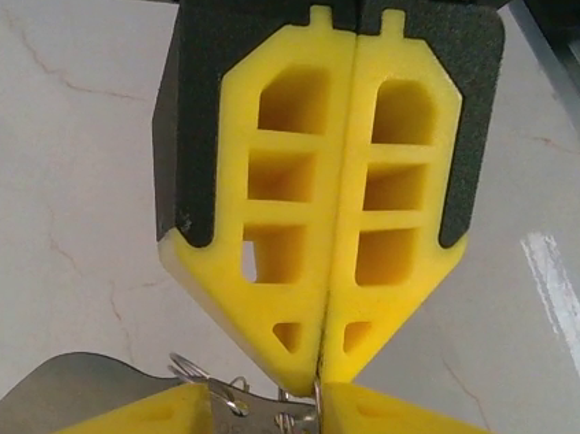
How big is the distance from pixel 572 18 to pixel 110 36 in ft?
0.91

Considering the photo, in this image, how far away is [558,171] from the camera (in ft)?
0.81

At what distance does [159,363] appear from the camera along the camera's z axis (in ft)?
0.76

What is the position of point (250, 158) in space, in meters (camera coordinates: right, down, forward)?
(-0.006, -0.009, 0.082)

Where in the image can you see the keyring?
[318, 404]

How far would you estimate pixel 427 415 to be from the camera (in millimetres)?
78

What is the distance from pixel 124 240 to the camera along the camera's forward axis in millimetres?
269

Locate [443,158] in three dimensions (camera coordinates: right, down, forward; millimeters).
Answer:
(25, -10, 91)

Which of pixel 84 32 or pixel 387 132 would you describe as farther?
pixel 84 32

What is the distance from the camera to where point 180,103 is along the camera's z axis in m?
0.08

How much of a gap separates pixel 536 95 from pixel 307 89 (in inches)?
8.87

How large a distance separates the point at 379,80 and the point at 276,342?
1.78 inches

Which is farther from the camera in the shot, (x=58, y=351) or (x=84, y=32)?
(x=84, y=32)

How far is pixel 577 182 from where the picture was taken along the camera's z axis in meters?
0.24

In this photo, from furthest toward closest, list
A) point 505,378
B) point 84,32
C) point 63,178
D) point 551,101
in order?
point 84,32
point 63,178
point 551,101
point 505,378

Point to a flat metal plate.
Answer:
(92, 390)

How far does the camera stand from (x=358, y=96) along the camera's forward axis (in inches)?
3.27

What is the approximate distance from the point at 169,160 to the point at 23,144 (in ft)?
0.91

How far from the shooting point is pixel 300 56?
7.9 centimetres
